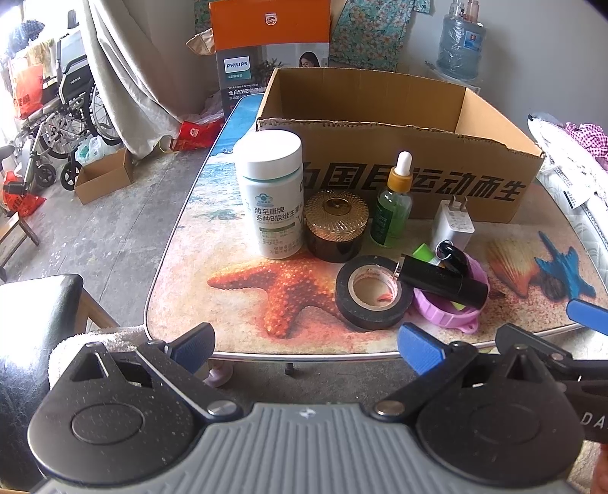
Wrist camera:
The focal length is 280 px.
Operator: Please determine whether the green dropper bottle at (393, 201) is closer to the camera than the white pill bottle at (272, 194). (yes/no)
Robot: No.
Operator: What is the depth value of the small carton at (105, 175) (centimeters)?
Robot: 107.1
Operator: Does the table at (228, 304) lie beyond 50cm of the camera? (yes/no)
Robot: No.
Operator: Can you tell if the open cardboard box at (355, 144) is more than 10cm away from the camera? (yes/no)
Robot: Yes.
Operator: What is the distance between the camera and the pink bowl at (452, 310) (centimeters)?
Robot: 21.1
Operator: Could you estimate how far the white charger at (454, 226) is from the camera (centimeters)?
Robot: 23.2
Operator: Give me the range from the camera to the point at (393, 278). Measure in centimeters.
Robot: 21.4
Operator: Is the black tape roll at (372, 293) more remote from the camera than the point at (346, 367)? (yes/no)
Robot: No.
